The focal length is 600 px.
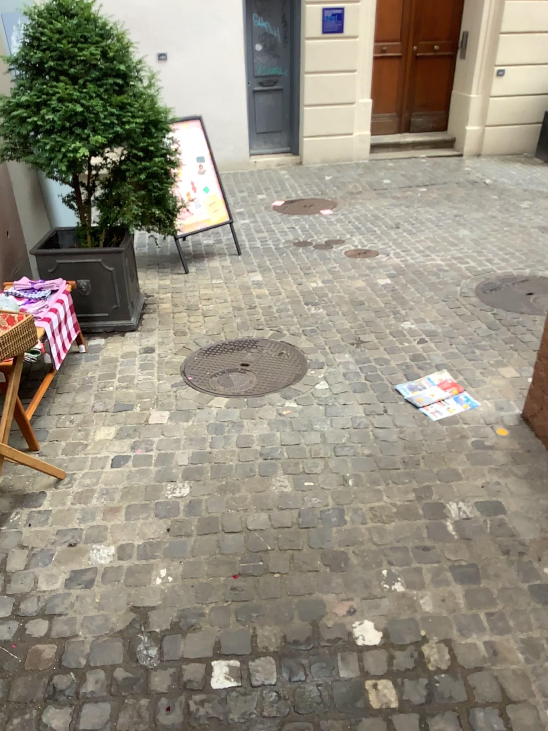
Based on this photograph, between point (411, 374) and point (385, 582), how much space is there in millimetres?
1423

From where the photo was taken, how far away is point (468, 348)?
3508 millimetres

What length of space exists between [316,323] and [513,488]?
179 centimetres

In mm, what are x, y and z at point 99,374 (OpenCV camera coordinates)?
(-965, 92, 3371)

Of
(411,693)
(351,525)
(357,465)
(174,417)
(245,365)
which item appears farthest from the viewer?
(245,365)

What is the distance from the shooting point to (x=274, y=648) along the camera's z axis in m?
1.87

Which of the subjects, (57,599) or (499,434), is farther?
(499,434)

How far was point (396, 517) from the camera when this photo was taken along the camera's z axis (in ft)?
7.68

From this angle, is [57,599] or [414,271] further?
[414,271]

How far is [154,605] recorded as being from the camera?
2010 millimetres

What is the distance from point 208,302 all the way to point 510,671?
3037 mm

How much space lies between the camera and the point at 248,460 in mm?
2664

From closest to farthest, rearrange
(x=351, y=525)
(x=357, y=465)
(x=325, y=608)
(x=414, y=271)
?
1. (x=325, y=608)
2. (x=351, y=525)
3. (x=357, y=465)
4. (x=414, y=271)

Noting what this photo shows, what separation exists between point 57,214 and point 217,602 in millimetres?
3503

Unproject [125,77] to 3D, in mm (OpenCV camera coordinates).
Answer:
(-845, -1609, 3469)

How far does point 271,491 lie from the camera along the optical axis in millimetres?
2486

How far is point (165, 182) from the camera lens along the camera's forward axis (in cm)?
366

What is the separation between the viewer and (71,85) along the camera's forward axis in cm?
329

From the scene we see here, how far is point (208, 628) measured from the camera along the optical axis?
193cm

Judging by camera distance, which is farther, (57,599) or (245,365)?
(245,365)

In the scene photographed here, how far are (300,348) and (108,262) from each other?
4.23ft

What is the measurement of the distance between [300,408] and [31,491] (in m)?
1.28

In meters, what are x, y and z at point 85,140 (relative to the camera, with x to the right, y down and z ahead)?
(-1.02, -1.18, 3.28)
